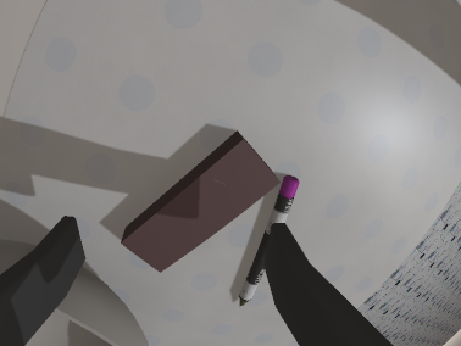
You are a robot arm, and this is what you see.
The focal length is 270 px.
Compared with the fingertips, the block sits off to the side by 0.4 in right.
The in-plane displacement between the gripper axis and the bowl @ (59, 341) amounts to 4.2 in left and 5.4 in down.
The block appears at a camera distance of 5.0 in.
